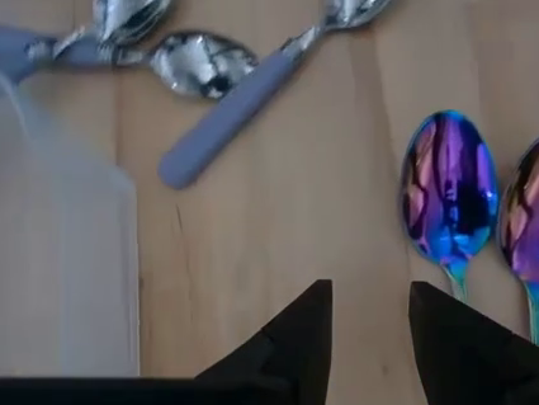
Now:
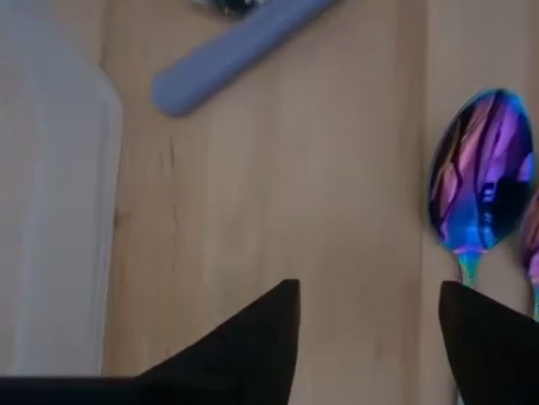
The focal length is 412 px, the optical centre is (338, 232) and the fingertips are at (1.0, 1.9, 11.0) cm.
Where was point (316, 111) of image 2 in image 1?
[296, 162]
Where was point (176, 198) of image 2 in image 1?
[188, 256]
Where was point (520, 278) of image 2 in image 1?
[511, 279]
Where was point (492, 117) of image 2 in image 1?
[441, 135]
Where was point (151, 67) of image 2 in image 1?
[158, 149]
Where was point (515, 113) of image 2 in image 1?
[459, 127]
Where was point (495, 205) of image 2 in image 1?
[462, 212]
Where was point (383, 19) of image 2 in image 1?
[342, 75]
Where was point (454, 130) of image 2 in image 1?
[411, 153]
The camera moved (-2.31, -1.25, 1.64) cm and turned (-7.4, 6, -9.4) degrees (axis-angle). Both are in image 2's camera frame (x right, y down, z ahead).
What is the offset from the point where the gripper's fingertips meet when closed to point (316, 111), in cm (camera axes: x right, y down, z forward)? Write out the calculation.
In image 1: (296, 162)
Lens distortion: small
Corrected for the turn = (296, 162) rotated by (7.4, -6, 9.4) degrees = (267, 94)
Parallax in x = 267 − 316 = -49 px
Pixels from centre = 267 − 338 = -71 px
Depth = (focal length × move right − pixels from centre × move ahead) / parallax = (412 × (-2.31) − (-71) × 1.64) / (-49) = (-951.72 − (-116.44)) / (-49) = -835.28 / (-49) = 17.0 cm
Right of the camera = (x − centre x) × depth / focal length = (316 − 338) × 17.0 / 412 = -0.9 cm
Down from the camera = (y − centre y) × depth / focal length = (111 − 232) × 17.0 / 412 = -5.0 cm
Offset = (right, down, depth) − fingertips = (-0.9, -5.0, 17.0) − (1.0, 1.9, 11.0) = (-1.9, -6.9, 6.0) cm
Between the fingers? no
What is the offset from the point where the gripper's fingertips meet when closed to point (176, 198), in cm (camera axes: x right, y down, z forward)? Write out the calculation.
In image 1: (188, 256)
Lens distortion: small
Corrected for the turn = (188, 256) rotated by (7.4, -6, 9.4) degrees = (139, 173)
Parallax in x = 139 − 176 = -37 px
Pixels from centre = 139 − 338 = -199 px
Depth = (focal length × move right − pixels from centre × move ahead) / parallax = (412 × (-2.31) − (-199) × 1.64) / (-37) = (-951.72 − (-326.36)) / (-37) = -625.36 / (-37) = 16.9 cm
Right of the camera = (x − centre x) × depth / focal length = (176 − 338) × 16.9 / 412 = -6.6 cm
Down from the camera = (y − centre y) × depth / focal length = (198 − 232) × 16.9 / 412 = -1.4 cm
Offset = (right, down, depth) − fingertips = (-6.6, -1.4, 16.9) − (1.0, 1.9, 11.0) = (-7.6, -3.3, 5.9) cm
Between the fingers? no
